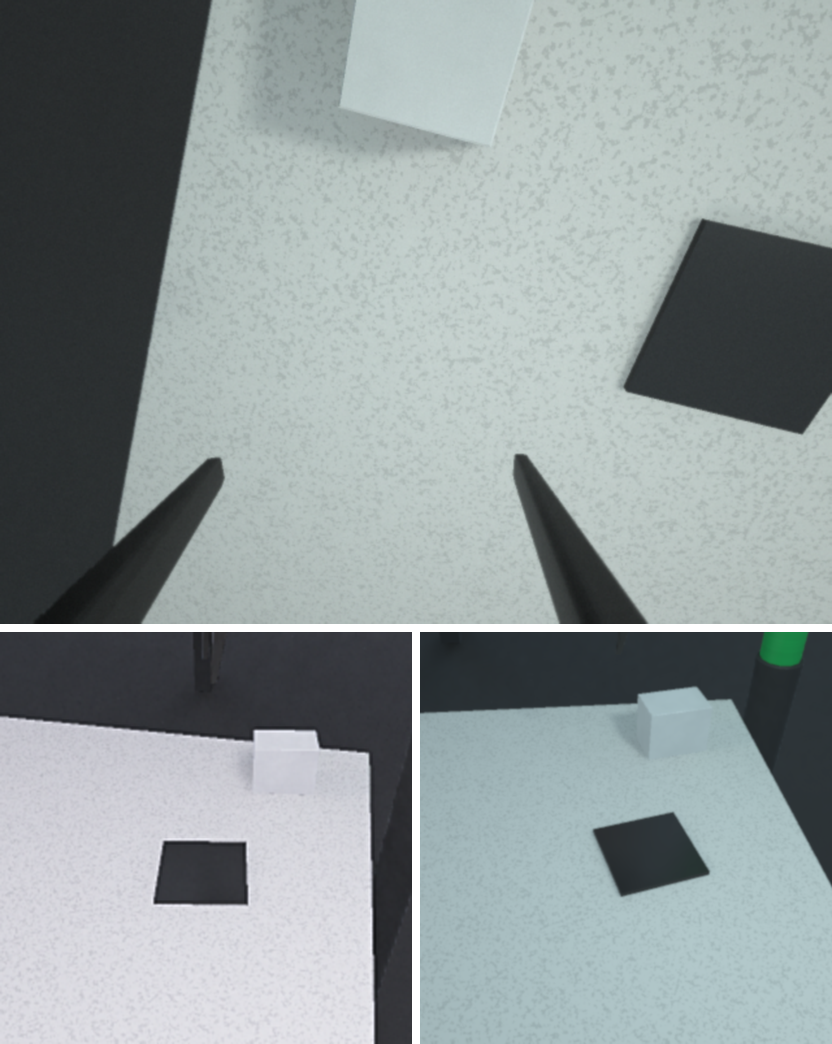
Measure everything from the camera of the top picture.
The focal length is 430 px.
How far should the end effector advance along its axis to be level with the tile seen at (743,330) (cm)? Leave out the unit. 15
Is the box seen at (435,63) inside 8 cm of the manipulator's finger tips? no
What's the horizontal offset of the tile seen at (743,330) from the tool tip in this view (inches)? right: 8
